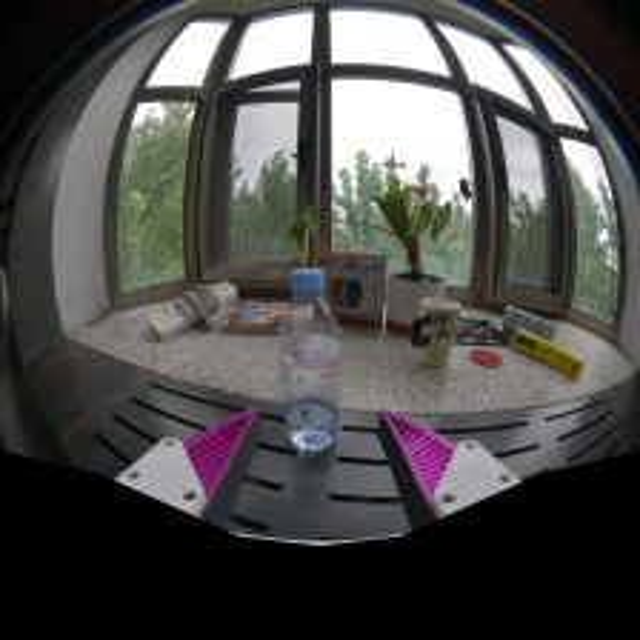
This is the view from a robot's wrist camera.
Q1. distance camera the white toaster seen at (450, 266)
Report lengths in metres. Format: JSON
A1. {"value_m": null}

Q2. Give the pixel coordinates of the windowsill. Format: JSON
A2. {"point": [172, 355]}

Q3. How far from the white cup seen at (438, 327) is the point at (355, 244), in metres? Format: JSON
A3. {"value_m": 0.647}

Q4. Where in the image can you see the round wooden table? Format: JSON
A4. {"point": null}

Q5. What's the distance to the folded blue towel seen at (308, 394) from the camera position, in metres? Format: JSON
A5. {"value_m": null}

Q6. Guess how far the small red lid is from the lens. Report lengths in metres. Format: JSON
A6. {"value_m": 0.494}

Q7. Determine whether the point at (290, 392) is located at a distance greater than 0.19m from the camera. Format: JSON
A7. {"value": true}

